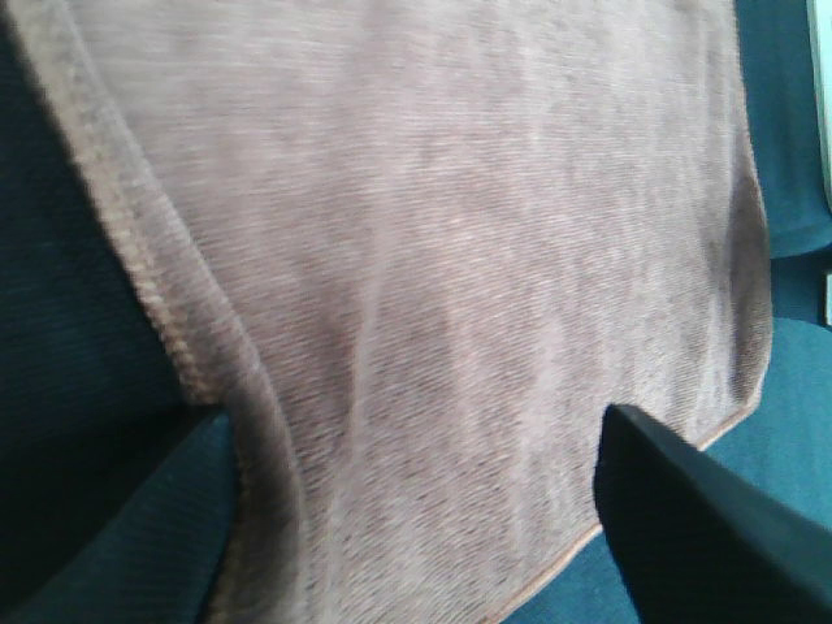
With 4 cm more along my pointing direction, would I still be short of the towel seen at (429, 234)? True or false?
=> True.
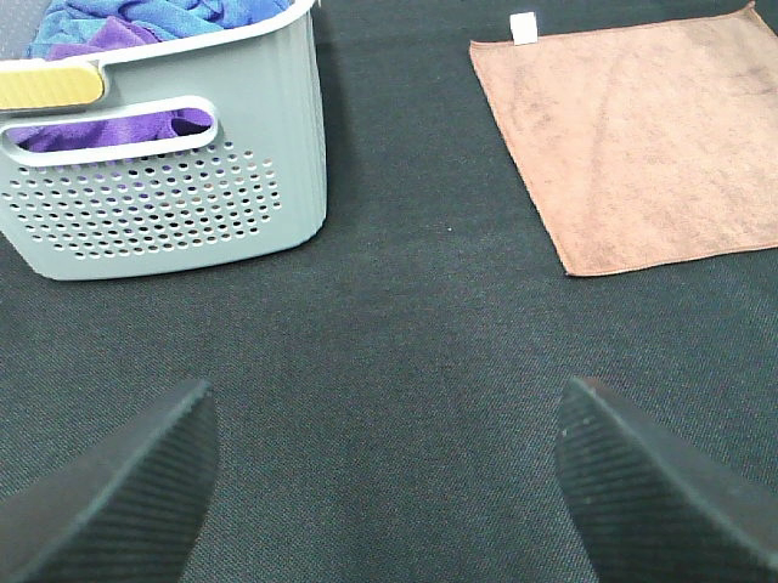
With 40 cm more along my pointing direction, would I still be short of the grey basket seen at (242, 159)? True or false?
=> False.
